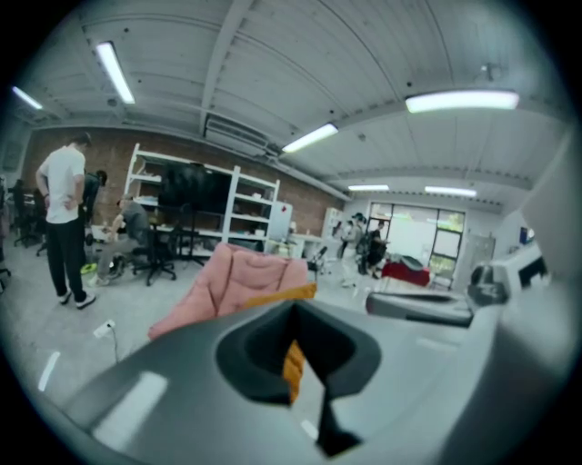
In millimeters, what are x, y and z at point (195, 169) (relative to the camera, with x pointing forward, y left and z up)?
(1952, 1691, 1107)

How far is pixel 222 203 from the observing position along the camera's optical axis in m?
2.358

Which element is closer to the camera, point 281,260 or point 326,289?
point 281,260

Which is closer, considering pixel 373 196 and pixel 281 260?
pixel 281 260

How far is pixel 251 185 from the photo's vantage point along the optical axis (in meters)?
3.229

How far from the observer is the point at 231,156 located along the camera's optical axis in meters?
2.849

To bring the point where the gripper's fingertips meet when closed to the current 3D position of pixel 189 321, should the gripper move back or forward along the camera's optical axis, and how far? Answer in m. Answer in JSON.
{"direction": "forward", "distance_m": 0.373}

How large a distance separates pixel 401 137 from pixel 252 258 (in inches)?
111.03

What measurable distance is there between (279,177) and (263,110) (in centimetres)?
198.7

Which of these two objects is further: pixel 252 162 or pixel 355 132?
pixel 252 162

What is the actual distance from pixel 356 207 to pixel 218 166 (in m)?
5.080

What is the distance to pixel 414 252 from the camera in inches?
144.21

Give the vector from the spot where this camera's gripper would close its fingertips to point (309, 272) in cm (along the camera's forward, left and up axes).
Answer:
(300.5, -38.1, -85.5)

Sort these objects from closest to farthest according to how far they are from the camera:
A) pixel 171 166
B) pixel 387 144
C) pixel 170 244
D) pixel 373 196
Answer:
pixel 170 244 → pixel 171 166 → pixel 387 144 → pixel 373 196

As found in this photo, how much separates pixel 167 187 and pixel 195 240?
119.3cm

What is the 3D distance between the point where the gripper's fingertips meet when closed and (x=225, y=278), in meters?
0.847

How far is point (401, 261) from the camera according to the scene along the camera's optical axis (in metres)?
1.955

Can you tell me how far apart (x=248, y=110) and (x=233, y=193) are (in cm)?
153.8

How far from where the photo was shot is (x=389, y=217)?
177.45 inches

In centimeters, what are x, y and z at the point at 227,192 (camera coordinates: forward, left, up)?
(238.3, 122.5, 77.6)

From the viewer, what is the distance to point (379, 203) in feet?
15.712

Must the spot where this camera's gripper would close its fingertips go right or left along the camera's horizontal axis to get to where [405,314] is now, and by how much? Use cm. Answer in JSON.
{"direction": "right", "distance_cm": 9.1}

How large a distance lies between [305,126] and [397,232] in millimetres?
4540

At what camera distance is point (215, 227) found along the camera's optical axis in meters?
2.936

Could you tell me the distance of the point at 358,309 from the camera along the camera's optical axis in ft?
6.094

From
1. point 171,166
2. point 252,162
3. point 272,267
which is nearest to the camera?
point 272,267

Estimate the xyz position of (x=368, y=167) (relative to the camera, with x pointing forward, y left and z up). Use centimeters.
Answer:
(307.6, -195.1, 169.6)
